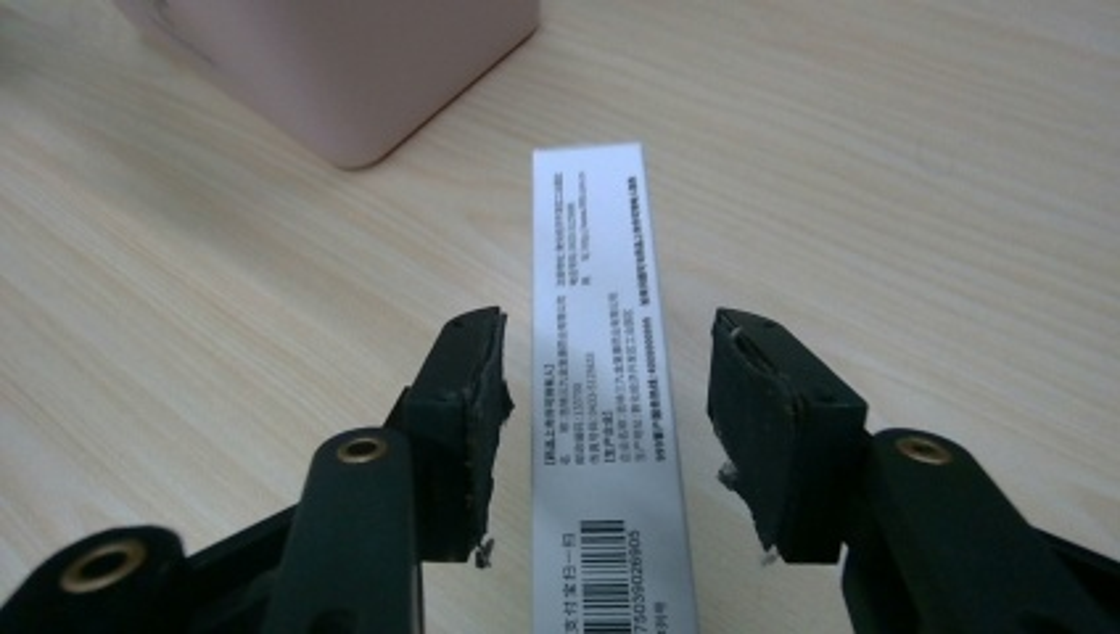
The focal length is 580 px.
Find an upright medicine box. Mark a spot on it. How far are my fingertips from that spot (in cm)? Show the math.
Where the fingertips would meet: at (604, 349), depth ≈ 11.2 cm
Upright medicine box: at (600, 397), depth ≈ 11.5 cm
Ahead = object depth - fingertip depth = 11.5 - 11.2 = 0.3 cm
Right of the fingertips ≈ 0.0 cm
Down from the fingertips ≈ 1.0 cm
Total distance = √(ahead² + right² + down²) = √(0.3² + 0.0² + 1.0²) = 1.0 cm
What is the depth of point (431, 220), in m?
0.26
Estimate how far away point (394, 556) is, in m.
0.05
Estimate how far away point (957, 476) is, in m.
0.06
